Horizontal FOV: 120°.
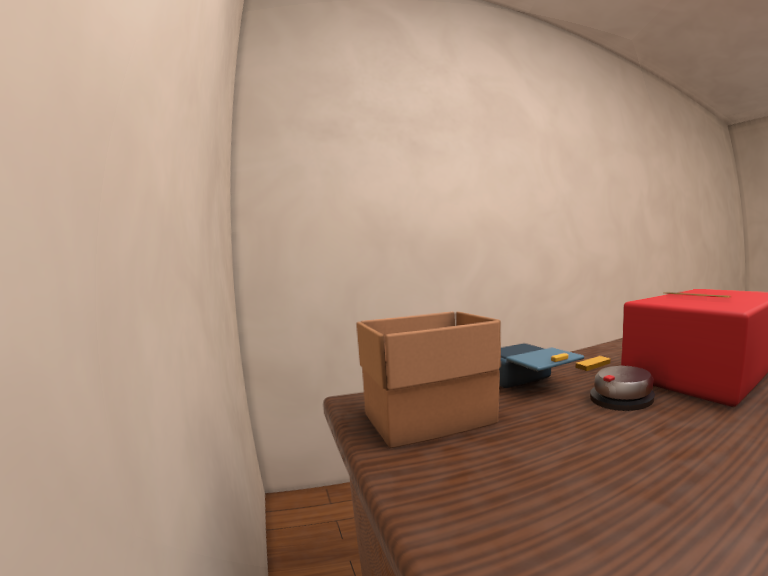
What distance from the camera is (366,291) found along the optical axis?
1.61 metres

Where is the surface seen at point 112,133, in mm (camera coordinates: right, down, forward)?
(-290, -165, 292)

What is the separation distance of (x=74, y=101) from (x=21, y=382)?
8.98 inches

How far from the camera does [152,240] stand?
1.471 feet

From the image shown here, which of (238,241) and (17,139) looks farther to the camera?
(238,241)

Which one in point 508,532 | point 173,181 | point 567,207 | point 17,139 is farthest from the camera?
point 567,207

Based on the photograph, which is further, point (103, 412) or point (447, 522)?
point (447, 522)

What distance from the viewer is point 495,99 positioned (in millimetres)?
1785

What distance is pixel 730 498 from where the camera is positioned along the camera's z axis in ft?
0.70

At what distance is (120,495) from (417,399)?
0.38 m

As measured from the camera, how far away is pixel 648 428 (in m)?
0.41

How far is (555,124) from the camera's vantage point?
1917 millimetres

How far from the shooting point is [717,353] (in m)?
0.42

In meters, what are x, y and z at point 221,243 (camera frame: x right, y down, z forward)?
(-0.547, -0.150, 1.147)

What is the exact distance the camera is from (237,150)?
1.42 metres

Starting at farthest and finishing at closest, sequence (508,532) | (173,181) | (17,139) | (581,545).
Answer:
1. (173,181)
2. (508,532)
3. (581,545)
4. (17,139)

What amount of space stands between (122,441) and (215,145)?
3.195 feet

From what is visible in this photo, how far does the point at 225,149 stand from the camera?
1239 millimetres

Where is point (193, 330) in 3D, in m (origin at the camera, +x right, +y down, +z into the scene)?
(-0.385, 0.086, 0.671)

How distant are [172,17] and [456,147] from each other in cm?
150.7

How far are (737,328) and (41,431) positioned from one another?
82.0 centimetres

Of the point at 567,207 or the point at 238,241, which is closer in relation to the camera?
the point at 238,241

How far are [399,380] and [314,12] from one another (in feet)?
6.10
